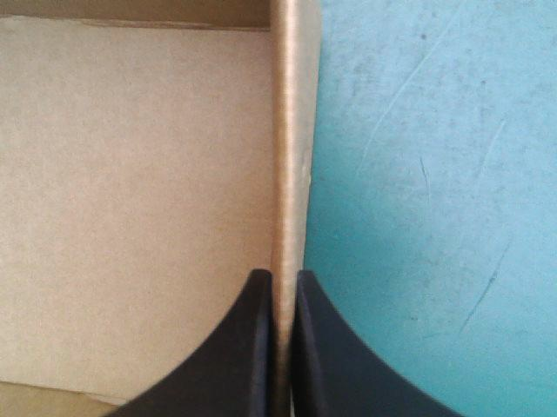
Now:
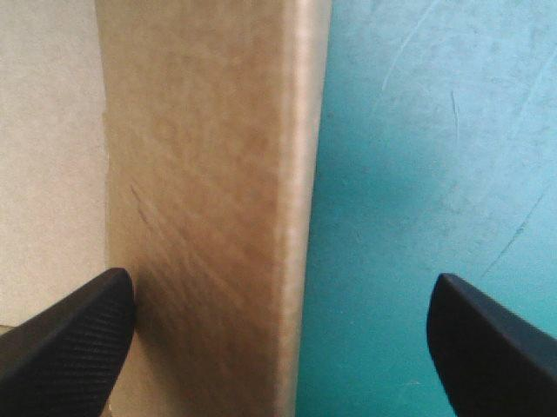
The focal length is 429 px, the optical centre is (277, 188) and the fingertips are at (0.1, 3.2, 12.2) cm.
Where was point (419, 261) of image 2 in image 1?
[405, 310]
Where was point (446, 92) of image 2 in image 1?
[416, 158]
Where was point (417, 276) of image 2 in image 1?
[403, 327]
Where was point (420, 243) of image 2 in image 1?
[405, 293]
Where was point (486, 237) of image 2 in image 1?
[464, 287]
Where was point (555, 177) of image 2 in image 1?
[517, 231]
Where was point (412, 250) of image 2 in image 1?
[399, 300]
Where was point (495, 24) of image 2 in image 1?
[451, 105]
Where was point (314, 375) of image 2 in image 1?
out of view
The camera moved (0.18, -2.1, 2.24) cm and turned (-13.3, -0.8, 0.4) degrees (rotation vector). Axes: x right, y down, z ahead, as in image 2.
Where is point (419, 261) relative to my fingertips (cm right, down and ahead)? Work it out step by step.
In image 1: (405, 310)
Lens distortion: small
Corrected for the turn = (405, 310) rotated by (13.3, 0.8, -0.4) degrees = (407, 207)
Shift in y = 207 - 261 = -54 px
Pixels from centre = 207 - 188 = 19 px
Depth = (focal length * move down - pixels from centre * move ahead) / shift = (429 * (-2.1) - 19 * 2.24) / (-54) = (-900.9 - 42.56) / (-54) = -943.46 / (-54) = 17.5 cm
Right of the camera = (x - centre x) * depth / focal length = (419 - 277) * 17.5 / 429 = 5.8 cm
Down from the camera = (y - centre y) * depth / focal length = (261 - 188) * 17.5 / 429 = 3.0 cm
Offset = (right, down, depth) - fingertips = (5.8, 3.0, 17.5) - (0.1, 3.2, 12.2) = (5.7, -0.2, 5.3) cm
Between the fingers? no
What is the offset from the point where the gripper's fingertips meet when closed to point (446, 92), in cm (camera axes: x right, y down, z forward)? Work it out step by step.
In image 1: (416, 158)
Lens distortion: small
Corrected for the turn = (416, 158) rotated by (13.3, 0.8, -0.4) degrees = (429, 53)
Shift in y = 53 - 92 = -39 px
Pixels from centre = 53 - 188 = -135 px
Depth = (focal length * move down - pixels from centre * move ahead) / shift = (429 * (-2.1) - (-135) * 2.24) / (-39) = (-900.9 - (-302.4)) / (-39) = -598.5 / (-39) = 15.3 cm
Right of the camera = (x - centre x) * depth / focal length = (446 - 277) * 15.3 / 429 = 6.0 cm
Down from the camera = (y - centre y) * depth / focal length = (92 - 188) * 15.3 / 429 = -3.4 cm
Offset = (right, down, depth) - fingertips = (6.0, -3.4, 15.3) - (0.1, 3.2, 12.2) = (5.9, -6.6, 3.1) cm
Between the fingers? no
